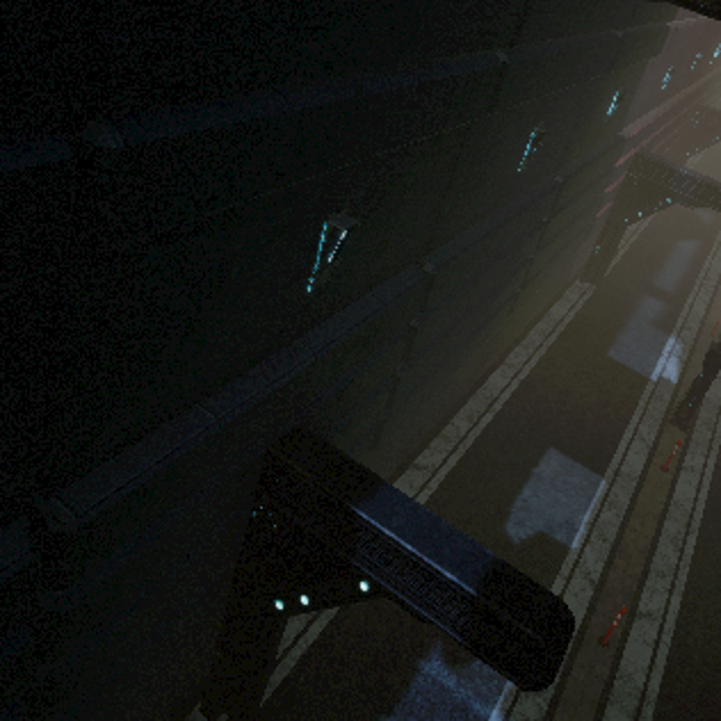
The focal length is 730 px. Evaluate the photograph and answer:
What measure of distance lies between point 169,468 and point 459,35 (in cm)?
493

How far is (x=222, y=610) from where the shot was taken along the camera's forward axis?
35.3 ft

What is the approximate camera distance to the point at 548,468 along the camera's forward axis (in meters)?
16.8

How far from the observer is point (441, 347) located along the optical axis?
12.8 meters

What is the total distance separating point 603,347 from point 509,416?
5.30 m

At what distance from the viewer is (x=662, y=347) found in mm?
22267

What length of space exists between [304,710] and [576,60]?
10.6 meters

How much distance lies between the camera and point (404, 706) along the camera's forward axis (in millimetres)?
12053

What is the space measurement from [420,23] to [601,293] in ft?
64.3

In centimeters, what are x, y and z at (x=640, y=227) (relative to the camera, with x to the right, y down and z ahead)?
(1206, -577, 2991)

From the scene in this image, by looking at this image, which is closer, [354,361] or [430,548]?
[430,548]

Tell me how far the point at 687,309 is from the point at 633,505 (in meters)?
11.1

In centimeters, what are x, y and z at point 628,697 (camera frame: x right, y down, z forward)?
(451, 541, 1298)

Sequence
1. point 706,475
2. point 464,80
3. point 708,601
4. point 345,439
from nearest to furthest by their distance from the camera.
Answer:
point 464,80 → point 345,439 → point 708,601 → point 706,475

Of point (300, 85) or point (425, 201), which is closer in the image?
point (300, 85)

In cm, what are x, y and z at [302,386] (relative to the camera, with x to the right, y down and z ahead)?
(-61, 22, 835)

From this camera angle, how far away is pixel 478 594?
24.8 ft

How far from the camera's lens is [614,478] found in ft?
56.0

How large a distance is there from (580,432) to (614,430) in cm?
108

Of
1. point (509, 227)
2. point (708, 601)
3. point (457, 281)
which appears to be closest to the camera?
point (457, 281)

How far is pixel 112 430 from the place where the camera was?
611cm

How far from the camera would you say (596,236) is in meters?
24.8

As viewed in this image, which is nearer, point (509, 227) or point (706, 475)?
point (509, 227)
